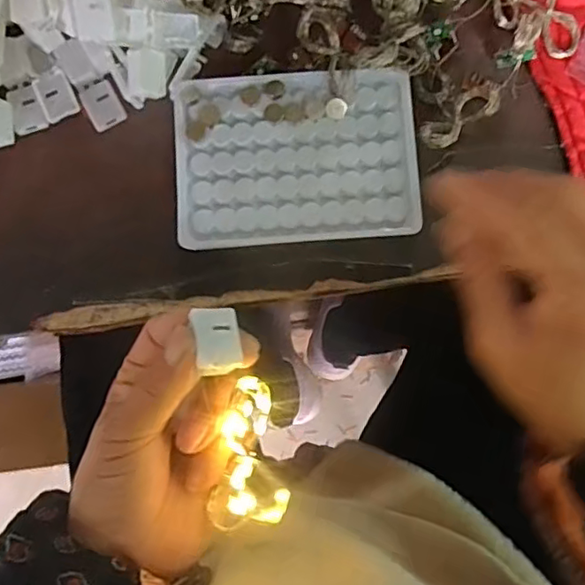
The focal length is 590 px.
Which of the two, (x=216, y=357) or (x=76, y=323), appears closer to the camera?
(x=216, y=357)

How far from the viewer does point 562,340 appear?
239 millimetres

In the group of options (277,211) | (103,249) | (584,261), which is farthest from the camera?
(103,249)

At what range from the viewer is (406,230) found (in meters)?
0.319

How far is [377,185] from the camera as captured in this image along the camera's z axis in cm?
31.9

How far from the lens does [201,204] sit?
32.3cm

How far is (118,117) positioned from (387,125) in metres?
0.157

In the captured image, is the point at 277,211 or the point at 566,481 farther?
the point at 277,211

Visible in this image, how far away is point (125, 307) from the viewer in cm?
34.0

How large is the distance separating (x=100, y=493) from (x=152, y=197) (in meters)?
0.168

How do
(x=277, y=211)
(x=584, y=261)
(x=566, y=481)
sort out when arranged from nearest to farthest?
1. (x=584, y=261)
2. (x=566, y=481)
3. (x=277, y=211)

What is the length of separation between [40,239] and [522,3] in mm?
314

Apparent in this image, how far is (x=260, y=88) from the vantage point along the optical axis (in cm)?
32.4

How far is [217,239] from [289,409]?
50.7 centimetres

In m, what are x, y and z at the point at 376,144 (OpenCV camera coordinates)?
(0.046, -0.082, 0.321)

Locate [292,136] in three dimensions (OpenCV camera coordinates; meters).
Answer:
(0.000, -0.086, 0.323)

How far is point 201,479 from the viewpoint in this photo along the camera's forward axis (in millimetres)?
268

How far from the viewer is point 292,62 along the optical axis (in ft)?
1.104

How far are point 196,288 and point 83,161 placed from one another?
4.07 inches

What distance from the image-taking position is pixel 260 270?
335mm

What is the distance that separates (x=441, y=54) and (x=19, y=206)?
26.2 cm

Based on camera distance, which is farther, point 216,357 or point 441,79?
point 441,79

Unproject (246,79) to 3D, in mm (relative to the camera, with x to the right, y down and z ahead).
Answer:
(-26, -119, 326)
